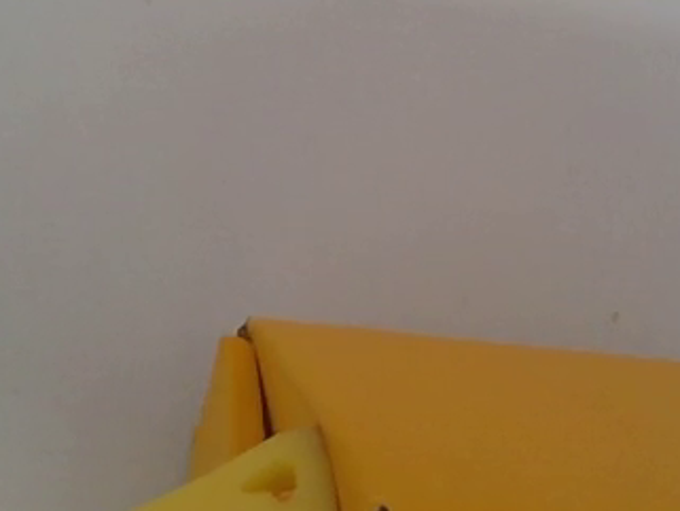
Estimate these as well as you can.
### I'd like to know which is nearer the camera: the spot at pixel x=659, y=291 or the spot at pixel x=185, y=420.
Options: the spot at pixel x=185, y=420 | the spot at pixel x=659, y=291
the spot at pixel x=185, y=420

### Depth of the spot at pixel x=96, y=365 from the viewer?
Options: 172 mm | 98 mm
172 mm

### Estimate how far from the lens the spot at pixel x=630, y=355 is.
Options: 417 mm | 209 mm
209 mm

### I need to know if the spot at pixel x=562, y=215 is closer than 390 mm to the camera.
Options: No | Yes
Yes

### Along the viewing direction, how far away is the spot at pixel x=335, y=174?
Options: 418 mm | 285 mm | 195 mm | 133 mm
195 mm

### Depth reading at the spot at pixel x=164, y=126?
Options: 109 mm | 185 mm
185 mm

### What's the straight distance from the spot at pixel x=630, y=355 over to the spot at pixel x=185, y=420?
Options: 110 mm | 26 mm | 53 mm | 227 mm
110 mm

